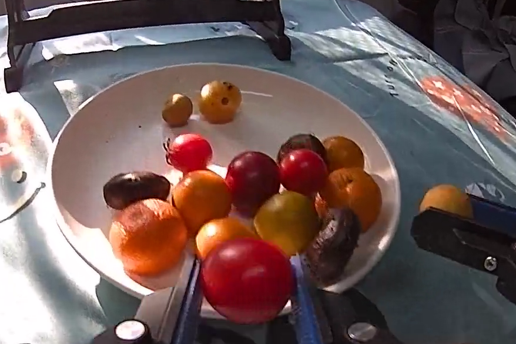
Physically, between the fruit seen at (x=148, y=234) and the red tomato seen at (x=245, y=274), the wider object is the fruit.
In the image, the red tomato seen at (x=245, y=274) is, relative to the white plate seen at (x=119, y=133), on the right.
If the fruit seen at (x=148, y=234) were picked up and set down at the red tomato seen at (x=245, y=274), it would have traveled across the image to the right.
